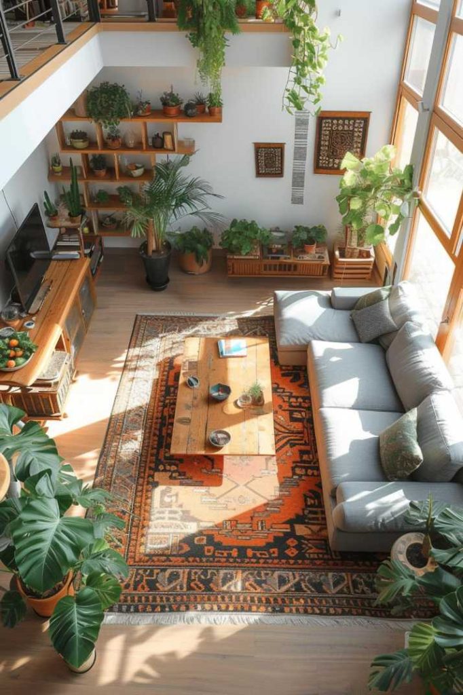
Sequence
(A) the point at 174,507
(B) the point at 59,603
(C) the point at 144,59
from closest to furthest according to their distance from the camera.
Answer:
(B) the point at 59,603 → (A) the point at 174,507 → (C) the point at 144,59

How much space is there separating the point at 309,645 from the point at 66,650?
60.6 inches

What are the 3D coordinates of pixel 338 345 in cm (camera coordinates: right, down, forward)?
(100, -2, 538)

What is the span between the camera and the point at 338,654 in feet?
11.7

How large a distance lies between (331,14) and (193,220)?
273 centimetres

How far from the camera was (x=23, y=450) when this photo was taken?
10.5 feet

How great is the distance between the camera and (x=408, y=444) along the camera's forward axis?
3963mm

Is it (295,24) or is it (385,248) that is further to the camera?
(385,248)

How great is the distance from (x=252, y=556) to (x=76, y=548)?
1646mm

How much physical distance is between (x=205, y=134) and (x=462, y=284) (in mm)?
3653

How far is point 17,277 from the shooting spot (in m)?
5.01

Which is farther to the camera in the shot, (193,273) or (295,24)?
(193,273)

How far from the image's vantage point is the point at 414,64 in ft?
19.4

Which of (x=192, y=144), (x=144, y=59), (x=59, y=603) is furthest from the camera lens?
(x=192, y=144)

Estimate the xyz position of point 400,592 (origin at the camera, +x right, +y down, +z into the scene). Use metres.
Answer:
(1.07, 1.56, 3.64)

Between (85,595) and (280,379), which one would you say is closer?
(85,595)

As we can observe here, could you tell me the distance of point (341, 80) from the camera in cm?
623

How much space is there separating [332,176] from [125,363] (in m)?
3.31

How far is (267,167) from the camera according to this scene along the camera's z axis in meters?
6.78

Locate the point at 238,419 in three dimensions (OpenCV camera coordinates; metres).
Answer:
(0.06, 0.58, 4.68)

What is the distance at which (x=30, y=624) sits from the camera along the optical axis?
3.73 m

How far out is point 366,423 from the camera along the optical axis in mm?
4559

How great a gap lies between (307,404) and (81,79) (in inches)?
135
